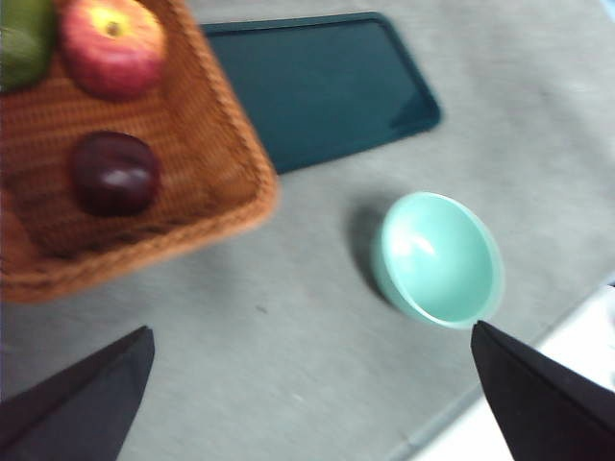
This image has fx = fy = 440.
Prompt: In pixel coordinates with the origin at the top-left and y increasing downward, which has the smaller y value: the green fruit seen at (26, 19) or the dark maroon plum?
Response: the green fruit

Prompt: If a banner gradually covered the image from the bottom up, which of the green fruit seen at (26, 19) or the dark maroon plum would be hidden first?
Response: the dark maroon plum

Prompt: If the apple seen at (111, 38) slid straight away from the gripper, which way would it move across this image, right or left?
Response: left

Prompt: Mirror this picture across its vertical midline: is the wicker basket seen at (61, 250) now left or right of centre?
Response: right

Prompt: If the dark maroon plum were pushed a little toward the right edge of the frame, would it get farther from the centre?
Response: no

Prompt: As the camera sees it, are both 'the gripper isn't left of the green fruit seen at (26, 19)' and 'the green fruit seen at (26, 19) isn't right of the gripper' true?
Response: yes

